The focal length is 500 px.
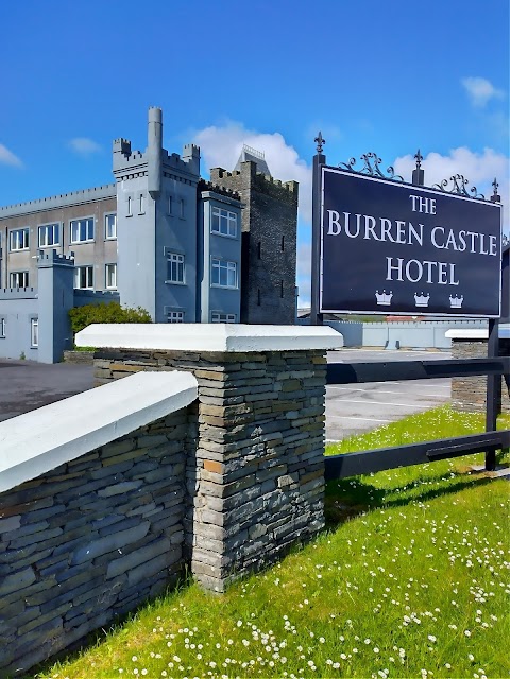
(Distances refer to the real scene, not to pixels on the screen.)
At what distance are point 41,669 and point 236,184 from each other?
117 feet

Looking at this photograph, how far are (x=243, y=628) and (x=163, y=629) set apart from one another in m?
0.62

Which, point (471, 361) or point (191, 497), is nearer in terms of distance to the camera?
point (191, 497)

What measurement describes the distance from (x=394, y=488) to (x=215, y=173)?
111 feet

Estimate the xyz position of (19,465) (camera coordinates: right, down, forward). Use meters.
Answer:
(-1.49, 0.80, 3.16)

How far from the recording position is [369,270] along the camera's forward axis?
6.52 m

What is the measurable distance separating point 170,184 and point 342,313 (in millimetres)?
25244

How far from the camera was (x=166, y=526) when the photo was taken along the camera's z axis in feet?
14.6

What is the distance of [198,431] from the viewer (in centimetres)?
454

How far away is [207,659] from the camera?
3496mm

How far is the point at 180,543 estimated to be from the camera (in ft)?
15.0

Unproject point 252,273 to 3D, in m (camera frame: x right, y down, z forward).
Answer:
(-0.19, -4.84, 36.34)

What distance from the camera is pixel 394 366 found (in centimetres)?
669

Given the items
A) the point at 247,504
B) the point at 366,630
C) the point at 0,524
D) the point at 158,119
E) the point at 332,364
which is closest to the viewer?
the point at 0,524

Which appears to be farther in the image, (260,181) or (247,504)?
(260,181)

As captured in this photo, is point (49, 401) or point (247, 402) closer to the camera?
point (247, 402)

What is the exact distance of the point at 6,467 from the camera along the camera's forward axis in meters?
3.09

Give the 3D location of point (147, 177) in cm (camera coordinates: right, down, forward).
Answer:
(-617, -927, 2855)

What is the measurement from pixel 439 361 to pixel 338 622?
4.21 m

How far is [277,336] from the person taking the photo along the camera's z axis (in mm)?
4766

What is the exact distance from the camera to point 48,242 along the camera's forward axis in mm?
34281

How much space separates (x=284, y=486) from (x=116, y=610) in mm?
1888

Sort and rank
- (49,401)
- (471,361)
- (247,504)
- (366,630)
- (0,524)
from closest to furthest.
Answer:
1. (0,524)
2. (366,630)
3. (247,504)
4. (471,361)
5. (49,401)
